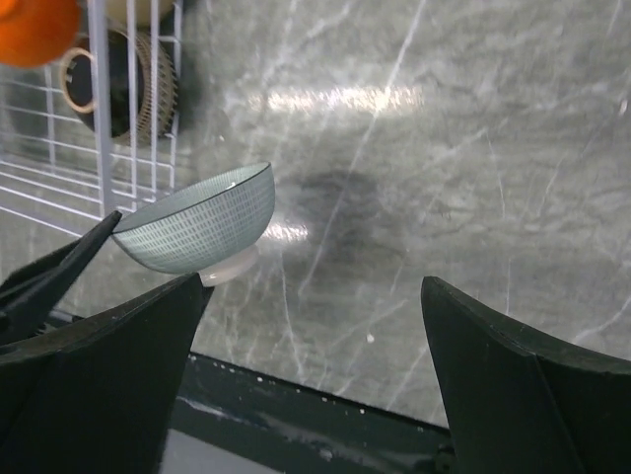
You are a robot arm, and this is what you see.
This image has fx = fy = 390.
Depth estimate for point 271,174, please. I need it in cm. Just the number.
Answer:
25.0
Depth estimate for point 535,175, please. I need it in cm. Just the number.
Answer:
28.2
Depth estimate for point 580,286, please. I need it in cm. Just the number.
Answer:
28.5
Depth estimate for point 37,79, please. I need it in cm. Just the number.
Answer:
48.9
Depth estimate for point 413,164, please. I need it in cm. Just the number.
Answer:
31.7
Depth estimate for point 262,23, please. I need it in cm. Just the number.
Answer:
34.6
